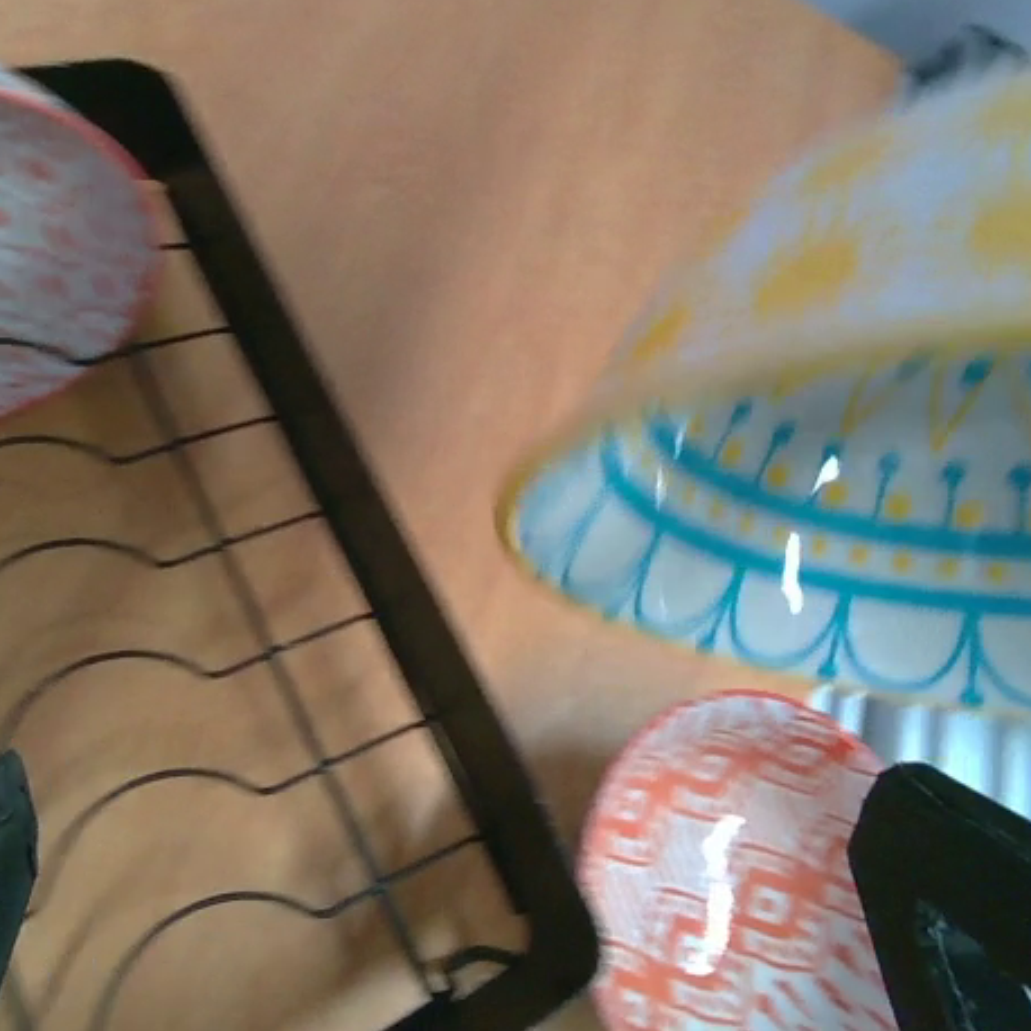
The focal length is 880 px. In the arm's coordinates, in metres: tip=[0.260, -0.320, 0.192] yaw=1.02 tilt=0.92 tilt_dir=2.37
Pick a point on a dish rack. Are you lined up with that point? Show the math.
Dish rack: at (480, 989)
Going straight down, the gripper lands at: (274, 865)
Error right in the picture ≈ 0.061 m
Error up in the picture ≈ -0.032 m
Picture right, in the arm's axes = (cos(yaw), sin(yaw)) = (cos(1.02), sin(1.02)) = (0.523, 0.852)
Picture up, in the arm's axes = (-sin(yaw), cos(yaw)) = (-0.852, 0.523)
Move = error right × picture right + error up × picture up = 0.061 × (0.523, 0.852) + (-0.032) × (-0.852, 0.523) = (0.059, 0.035) m
Target = tip + move = (0.260, -0.320) + (0.059, 0.035) = (0.319, -0.285) m
Length of the move = √(0.059² + 0.035²) = 0.069 m
Lined up (within 0.02 m)? 0.069 ≥ 0.02, so no
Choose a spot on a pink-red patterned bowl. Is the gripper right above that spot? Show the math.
Pink-red patterned bowl: at (716, 876)
Going straight down, the gripper lands at: (274, 865)
Error right in the picture ≈ 0.147 m
Error up in the picture ≈ -0.001 m
Picture right, in the arm's axes = (cos(yaw), sin(yaw)) = (cos(1.02), sin(1.02)) = (0.523, 0.852)
Picture up, in the arm's axes = (-sin(yaw), cos(yaw)) = (-0.852, 0.523)
Move = error right × picture right + error up × picture up = 0.147 × (0.523, 0.852) + (-0.001) × (-0.852, 0.523) = (0.078, 0.125) m
Target = tip + move = (0.260, -0.320) + (0.078, 0.125) = (0.338, -0.195) m
Length of the move = √(0.078² + 0.125²) = 0.147 m
Lined up (within 0.02 m)? 0.147 ≥ 0.02, so no
